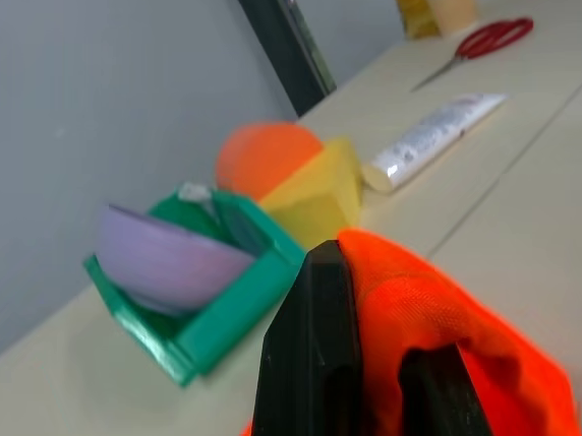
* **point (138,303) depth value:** 11.0 inches
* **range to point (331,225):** 12.7 inches
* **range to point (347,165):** 14.0 inches
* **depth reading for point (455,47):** 21.7 inches
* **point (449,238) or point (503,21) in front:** Point (449,238)
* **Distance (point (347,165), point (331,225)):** 2.5 inches
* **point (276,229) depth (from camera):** 11.4 inches
